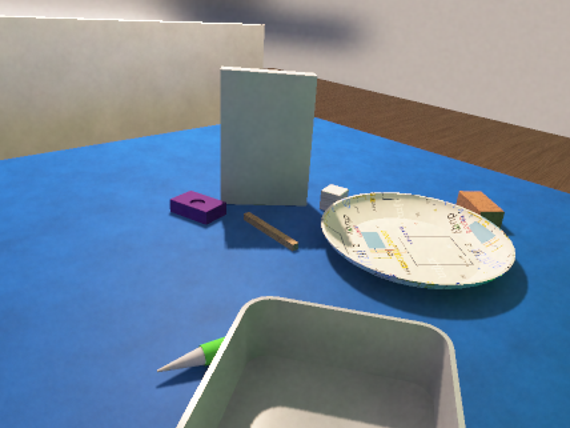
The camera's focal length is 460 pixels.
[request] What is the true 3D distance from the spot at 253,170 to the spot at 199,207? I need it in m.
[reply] 0.096
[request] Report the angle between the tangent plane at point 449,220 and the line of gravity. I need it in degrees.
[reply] 58
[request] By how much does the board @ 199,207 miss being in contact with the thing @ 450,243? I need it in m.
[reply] 0.138
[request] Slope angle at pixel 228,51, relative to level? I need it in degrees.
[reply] 90
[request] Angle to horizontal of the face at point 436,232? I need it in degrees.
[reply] 1
